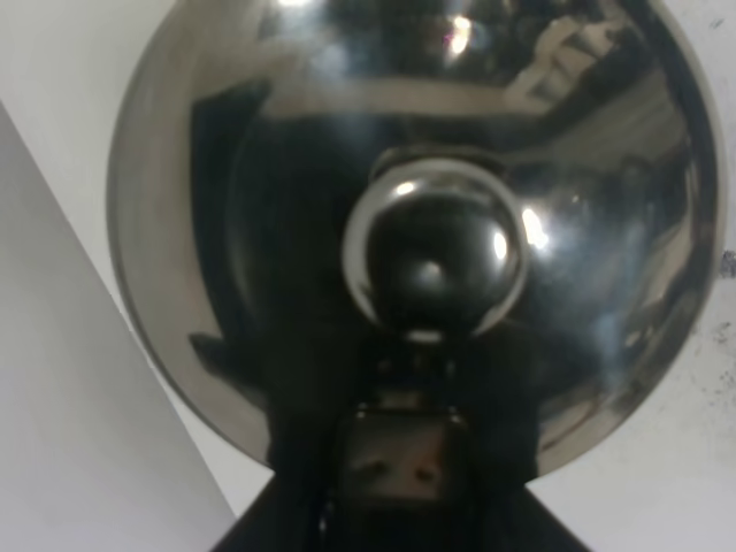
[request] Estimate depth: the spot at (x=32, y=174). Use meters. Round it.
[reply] 0.33
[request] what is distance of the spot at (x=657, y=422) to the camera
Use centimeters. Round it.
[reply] 24
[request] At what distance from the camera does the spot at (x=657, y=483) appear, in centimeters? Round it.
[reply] 26
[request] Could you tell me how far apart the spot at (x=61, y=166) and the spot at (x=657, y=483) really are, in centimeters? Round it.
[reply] 28
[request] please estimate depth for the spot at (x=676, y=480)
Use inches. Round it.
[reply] 10
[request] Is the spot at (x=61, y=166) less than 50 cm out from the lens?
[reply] Yep
